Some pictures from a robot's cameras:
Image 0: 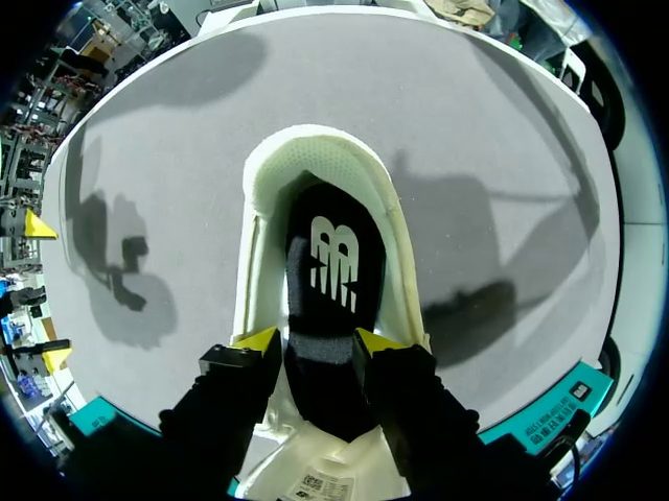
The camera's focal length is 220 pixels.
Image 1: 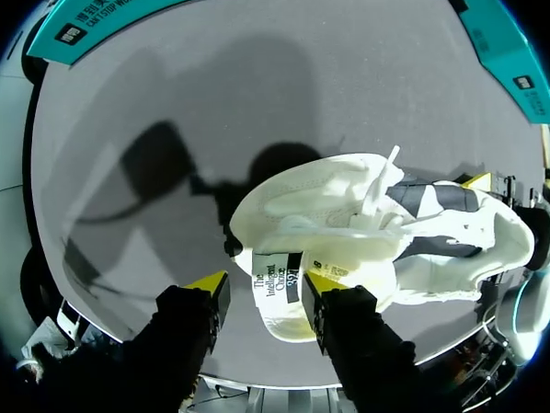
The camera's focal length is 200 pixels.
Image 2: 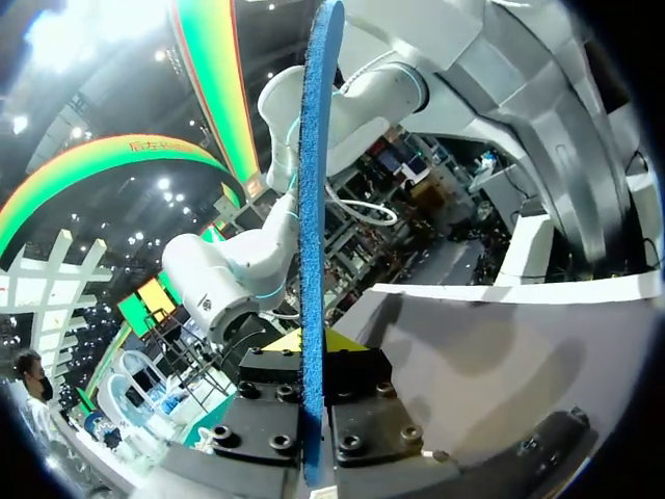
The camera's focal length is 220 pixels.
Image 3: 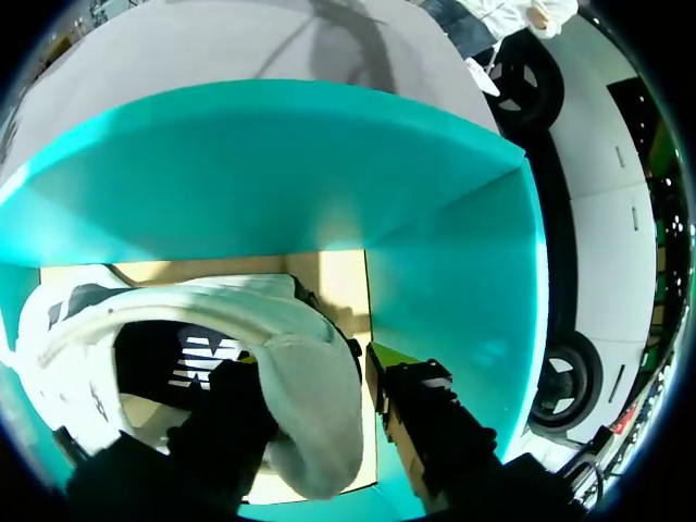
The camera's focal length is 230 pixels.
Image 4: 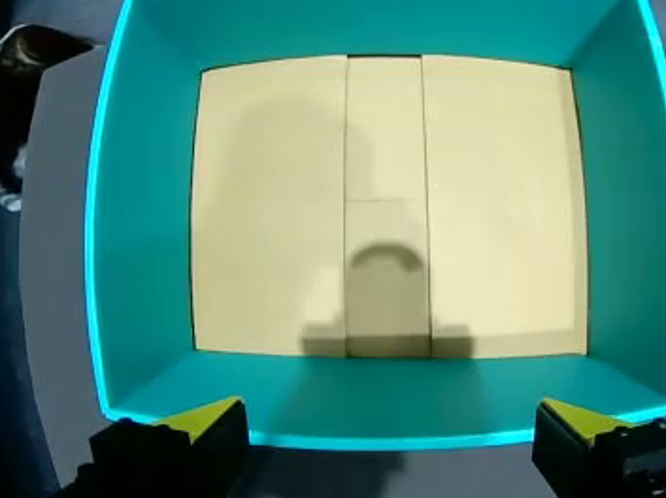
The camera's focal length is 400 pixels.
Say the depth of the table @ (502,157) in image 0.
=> Around 168 mm
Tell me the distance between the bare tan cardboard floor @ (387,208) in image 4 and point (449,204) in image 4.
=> Around 51 mm
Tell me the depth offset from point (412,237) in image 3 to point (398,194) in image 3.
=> Around -45 mm
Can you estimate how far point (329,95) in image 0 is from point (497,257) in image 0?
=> Around 225 mm
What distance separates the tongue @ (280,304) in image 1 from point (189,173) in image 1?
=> Around 138 mm
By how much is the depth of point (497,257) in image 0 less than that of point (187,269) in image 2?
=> 96 mm
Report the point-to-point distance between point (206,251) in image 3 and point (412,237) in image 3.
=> Around 119 mm
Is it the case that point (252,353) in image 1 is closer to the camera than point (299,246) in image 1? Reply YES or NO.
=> NO
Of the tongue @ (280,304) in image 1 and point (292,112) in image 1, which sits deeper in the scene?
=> Point (292,112) in image 1
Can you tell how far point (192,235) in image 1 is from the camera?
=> Around 185 mm
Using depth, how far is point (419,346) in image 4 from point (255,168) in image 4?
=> Around 206 mm
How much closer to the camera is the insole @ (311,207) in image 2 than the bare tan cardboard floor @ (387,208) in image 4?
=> 256 mm
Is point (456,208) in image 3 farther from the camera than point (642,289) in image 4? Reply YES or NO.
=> NO
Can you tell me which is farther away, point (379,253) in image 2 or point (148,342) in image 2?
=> Point (148,342) in image 2
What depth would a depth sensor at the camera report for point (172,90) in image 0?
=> Around 170 mm
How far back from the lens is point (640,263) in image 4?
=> Around 213 mm
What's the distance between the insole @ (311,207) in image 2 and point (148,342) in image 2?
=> Around 7553 mm
